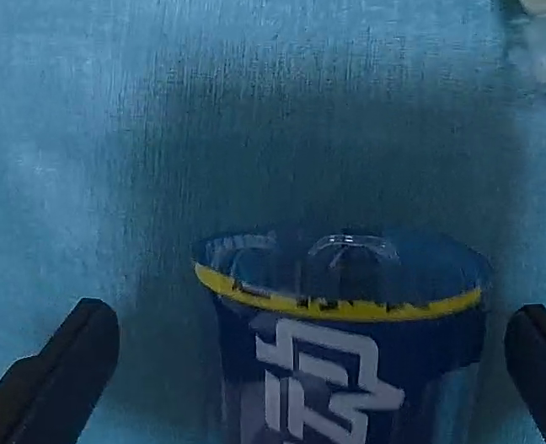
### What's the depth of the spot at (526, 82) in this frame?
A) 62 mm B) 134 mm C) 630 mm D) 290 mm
B)

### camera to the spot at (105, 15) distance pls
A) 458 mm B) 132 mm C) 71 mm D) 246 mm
B)

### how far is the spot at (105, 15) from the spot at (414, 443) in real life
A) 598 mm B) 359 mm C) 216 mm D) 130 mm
D)

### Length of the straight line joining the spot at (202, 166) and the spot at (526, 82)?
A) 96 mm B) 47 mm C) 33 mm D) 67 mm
A)

